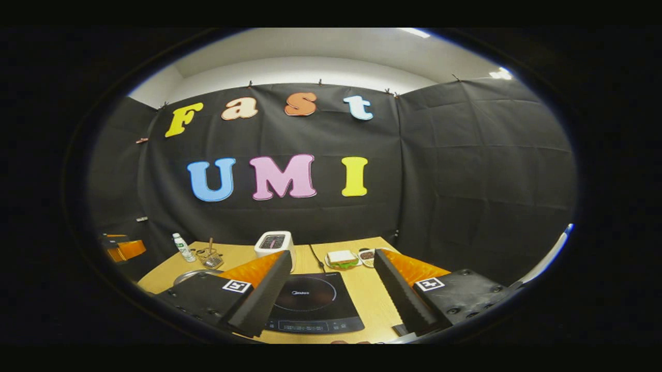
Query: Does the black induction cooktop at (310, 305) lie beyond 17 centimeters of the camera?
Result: Yes.
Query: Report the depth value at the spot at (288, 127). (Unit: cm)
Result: Approximately 84.6 centimeters.
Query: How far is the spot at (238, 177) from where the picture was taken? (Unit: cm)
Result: I'd estimate 83.8 centimeters.
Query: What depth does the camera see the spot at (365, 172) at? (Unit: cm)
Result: Somewhere near 98.4 centimeters.
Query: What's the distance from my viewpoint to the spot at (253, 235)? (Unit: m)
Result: The depth is 0.900 meters.
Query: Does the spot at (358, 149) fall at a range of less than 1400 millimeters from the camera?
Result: Yes.
